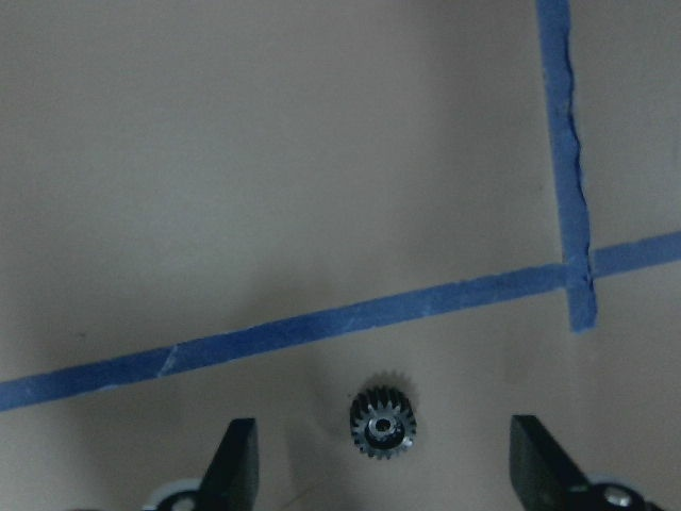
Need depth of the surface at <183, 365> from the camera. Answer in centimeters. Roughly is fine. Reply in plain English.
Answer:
Looking through the camera, the surface at <183, 365> is about 17 cm away.
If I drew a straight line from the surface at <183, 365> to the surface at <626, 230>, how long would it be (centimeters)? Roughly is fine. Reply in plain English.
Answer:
The straight-line distance between the surface at <183, 365> and the surface at <626, 230> is 15 cm.
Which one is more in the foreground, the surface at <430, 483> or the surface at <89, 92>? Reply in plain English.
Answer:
Measured from the camera, the closer of the surface at <430, 483> and the surface at <89, 92> is the surface at <89, 92>.
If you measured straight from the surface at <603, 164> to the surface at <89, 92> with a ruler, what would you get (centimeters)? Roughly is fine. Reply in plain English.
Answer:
Between the surface at <603, 164> and the surface at <89, 92>, the distance is 16 cm.
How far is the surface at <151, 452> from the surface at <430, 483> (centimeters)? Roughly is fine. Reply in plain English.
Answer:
The estimated distance from the surface at <430, 483> to the surface at <151, 452> is 10 cm.
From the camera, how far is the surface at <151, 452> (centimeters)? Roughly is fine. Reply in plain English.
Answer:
The depth of the surface at <151, 452> is 17 cm.
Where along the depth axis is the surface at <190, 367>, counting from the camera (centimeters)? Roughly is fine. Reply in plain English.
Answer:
The distance between the lens and the surface at <190, 367> is 17 cm.
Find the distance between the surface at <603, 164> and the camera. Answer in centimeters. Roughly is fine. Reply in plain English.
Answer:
Seen from the camera, the surface at <603, 164> lies at a depth of 16 cm.
